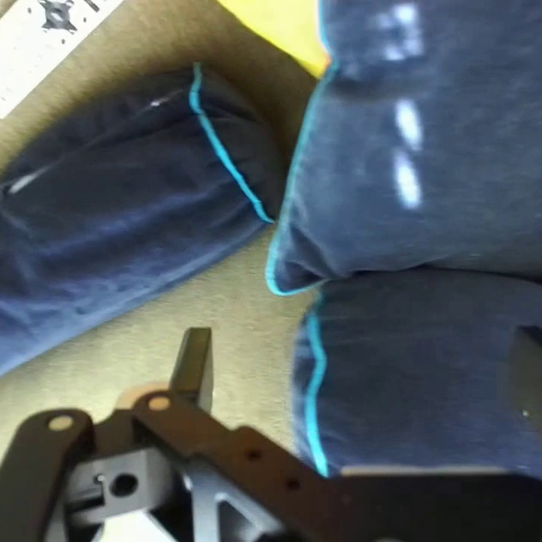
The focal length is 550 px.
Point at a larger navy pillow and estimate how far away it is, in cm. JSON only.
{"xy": [528, 150], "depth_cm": 24.2}
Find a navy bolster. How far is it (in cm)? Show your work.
Position in the image: (74, 233)
Opposite edges: (23, 149), (114, 317)
Size in the image = √((114 − 23)² + (317 − 149)²) = 191 px
Physical size ≈ 17.7 cm
Depth = focal length × physical size / size in the image = 550 × 17.7 / 191 = 51.0 cm
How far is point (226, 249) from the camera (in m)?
0.51
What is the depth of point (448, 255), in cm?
30.3
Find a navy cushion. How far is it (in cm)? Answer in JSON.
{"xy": [414, 376], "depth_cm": 30.0}
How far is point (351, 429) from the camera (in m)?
0.31
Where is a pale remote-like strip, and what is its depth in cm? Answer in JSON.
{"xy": [31, 53], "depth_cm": 47.6}
